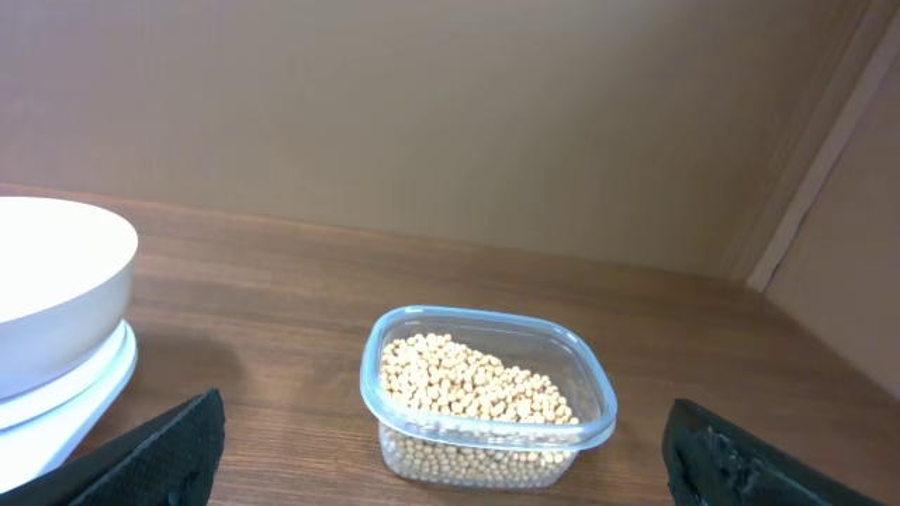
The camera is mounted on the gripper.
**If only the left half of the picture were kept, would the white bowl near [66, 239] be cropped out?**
No

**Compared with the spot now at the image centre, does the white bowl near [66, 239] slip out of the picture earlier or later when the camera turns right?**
Earlier

